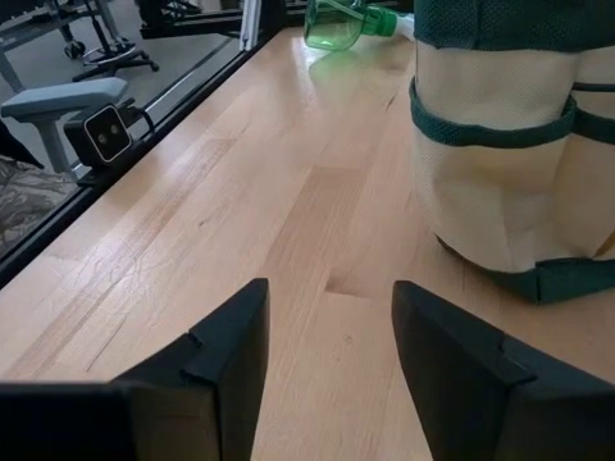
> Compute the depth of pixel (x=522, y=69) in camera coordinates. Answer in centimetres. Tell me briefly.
From where the picture was taken, pixel (x=522, y=69) is about 14.8 centimetres away.
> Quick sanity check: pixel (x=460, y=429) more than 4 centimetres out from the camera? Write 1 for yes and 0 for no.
1
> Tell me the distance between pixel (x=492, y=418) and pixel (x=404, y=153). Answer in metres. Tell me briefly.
Between pixel (x=492, y=418) and pixel (x=404, y=153), the distance is 0.302 metres.
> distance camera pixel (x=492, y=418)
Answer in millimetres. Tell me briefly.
The camera is separated from pixel (x=492, y=418) by 63 millimetres.
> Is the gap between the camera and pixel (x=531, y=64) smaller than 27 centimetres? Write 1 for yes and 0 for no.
1
